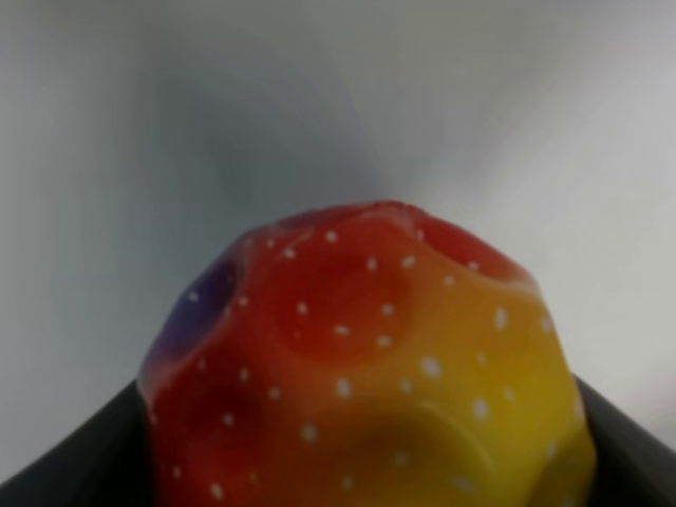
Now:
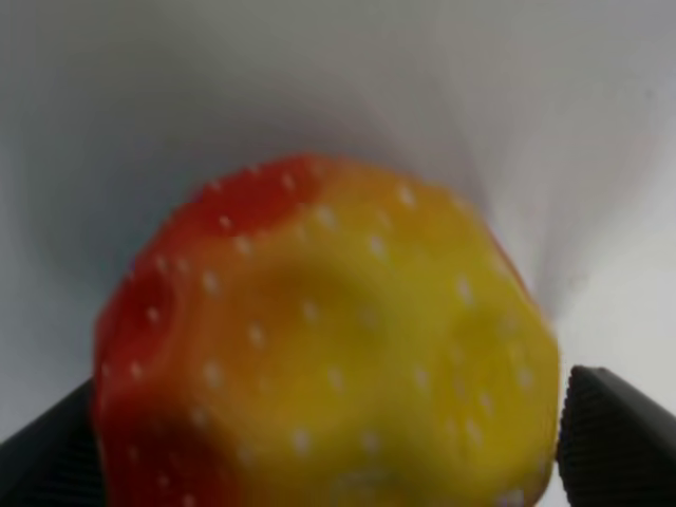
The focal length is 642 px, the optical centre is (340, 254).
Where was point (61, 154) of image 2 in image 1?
[152, 170]
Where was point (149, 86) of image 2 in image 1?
[214, 121]
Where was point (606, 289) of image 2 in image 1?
[557, 270]
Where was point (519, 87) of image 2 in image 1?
[478, 116]
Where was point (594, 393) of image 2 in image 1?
on the gripper
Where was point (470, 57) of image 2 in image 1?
[441, 96]
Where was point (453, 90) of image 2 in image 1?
[430, 119]
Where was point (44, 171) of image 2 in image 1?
[140, 182]
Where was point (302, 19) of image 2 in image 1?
[321, 72]
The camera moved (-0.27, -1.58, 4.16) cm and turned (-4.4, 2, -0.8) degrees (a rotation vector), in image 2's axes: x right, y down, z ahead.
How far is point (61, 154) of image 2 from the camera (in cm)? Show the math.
Same point in image 1: (152, 170)
Lens distortion: small
Without the rotation = (152, 170) rotated by (4.4, -2, 0.8) degrees = (126, 115)
Shift in x = 126 - 61 = 65 px
Pixels from centre = 126 - 340 = -214 px
Depth = (focal length * move right - pixels from centre * move ahead) / shift = (642 * (-0.27) - (-214) * 4.16) / 65 = (-173.34 - (-890.24)) / 65 = 716.9 / 65 = 11.0 cm
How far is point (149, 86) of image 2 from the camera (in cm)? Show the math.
Same point in image 1: (214, 121)
Lens distortion: small
Without the rotation = (214, 121) rotated by (4.4, -2, 0.8) degrees = (190, 65)
Shift in x = 190 - 149 = 41 px
Pixels from centre = 190 - 340 = -150 px
Depth = (focal length * move right - pixels from centre * move ahead) / shift = (642 * (-0.27) - (-150) * 4.16) / 41 = (-173.34 - (-624)) / 41 = 450.66 / 41 = 11.0 cm
